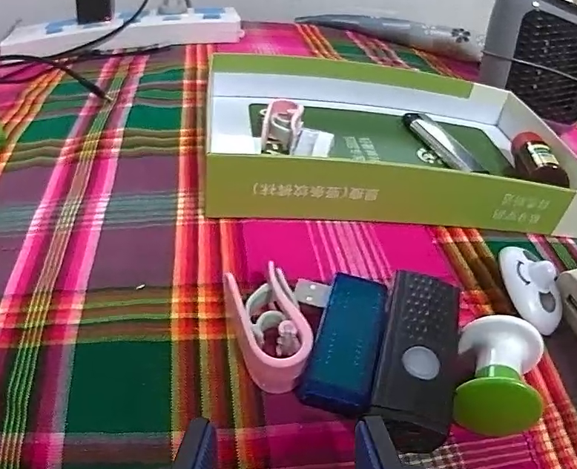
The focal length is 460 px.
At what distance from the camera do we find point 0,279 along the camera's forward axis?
0.559 ft

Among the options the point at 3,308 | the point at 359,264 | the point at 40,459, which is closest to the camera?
the point at 40,459

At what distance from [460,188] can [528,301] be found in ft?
0.222

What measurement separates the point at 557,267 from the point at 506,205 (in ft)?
0.152

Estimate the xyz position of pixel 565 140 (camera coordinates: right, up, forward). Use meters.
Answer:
(0.270, 0.103, 0.386)

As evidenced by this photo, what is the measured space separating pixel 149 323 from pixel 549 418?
161 millimetres

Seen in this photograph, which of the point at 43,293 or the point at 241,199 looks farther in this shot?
the point at 241,199

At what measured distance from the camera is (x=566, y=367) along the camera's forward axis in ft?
0.554

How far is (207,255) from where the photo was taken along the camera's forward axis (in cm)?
19.4

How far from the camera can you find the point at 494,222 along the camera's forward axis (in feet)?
0.765

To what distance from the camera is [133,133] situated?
26.8 centimetres

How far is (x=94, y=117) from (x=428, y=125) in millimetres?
226

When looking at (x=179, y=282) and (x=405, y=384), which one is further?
(x=179, y=282)

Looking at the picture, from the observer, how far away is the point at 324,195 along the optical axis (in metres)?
0.210

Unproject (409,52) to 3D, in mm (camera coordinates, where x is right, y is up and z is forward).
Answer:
(142, 222, 507)

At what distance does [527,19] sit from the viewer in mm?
314

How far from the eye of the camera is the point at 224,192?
203 mm

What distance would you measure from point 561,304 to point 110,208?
0.717 feet

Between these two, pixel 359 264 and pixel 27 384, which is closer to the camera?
pixel 27 384

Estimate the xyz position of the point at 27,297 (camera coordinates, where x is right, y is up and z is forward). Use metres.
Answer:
(-0.107, -0.022, 0.165)

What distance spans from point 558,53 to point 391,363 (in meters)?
0.343

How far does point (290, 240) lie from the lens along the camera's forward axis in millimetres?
207

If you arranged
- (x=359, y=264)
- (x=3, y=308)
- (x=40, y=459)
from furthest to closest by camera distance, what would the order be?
(x=359, y=264) → (x=3, y=308) → (x=40, y=459)
